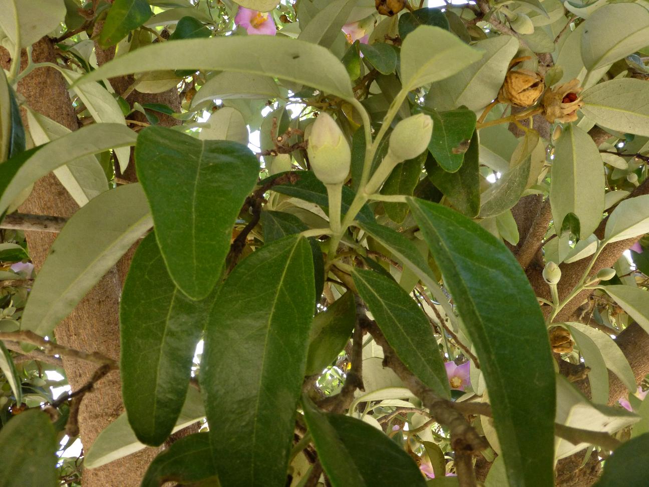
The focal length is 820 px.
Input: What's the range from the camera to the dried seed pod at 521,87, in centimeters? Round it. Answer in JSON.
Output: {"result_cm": 37}
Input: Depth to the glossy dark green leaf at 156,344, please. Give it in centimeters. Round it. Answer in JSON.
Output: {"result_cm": 27}
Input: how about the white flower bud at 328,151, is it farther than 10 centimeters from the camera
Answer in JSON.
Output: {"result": true}
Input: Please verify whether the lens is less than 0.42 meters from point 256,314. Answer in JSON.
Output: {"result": true}
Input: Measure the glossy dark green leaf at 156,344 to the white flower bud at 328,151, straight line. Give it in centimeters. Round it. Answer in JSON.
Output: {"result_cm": 9}
